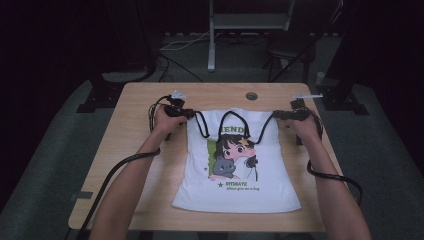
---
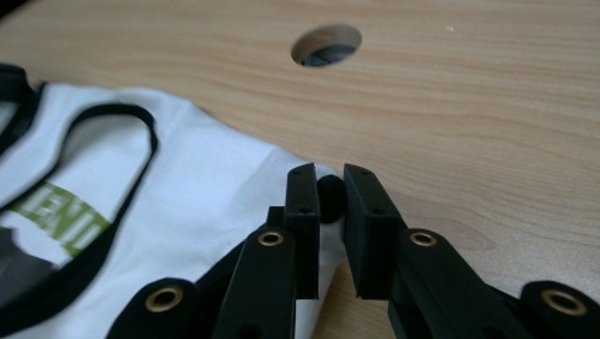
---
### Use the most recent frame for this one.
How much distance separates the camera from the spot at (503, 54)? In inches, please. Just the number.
6.5

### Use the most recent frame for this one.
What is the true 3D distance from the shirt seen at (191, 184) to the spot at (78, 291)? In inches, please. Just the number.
2.7

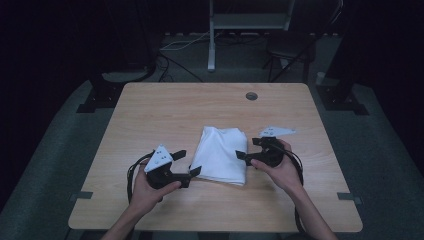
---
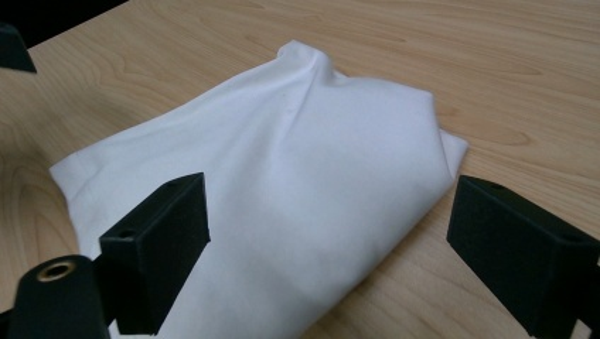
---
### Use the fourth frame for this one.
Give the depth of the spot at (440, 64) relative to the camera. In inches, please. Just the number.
8.9

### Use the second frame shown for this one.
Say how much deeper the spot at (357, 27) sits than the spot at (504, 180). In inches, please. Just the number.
3.6

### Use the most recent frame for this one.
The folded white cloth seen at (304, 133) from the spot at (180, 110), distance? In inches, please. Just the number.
3.7

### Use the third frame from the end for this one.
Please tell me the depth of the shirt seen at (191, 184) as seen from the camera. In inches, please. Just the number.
6.5

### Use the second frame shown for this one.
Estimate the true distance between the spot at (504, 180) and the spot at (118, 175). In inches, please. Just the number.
8.0

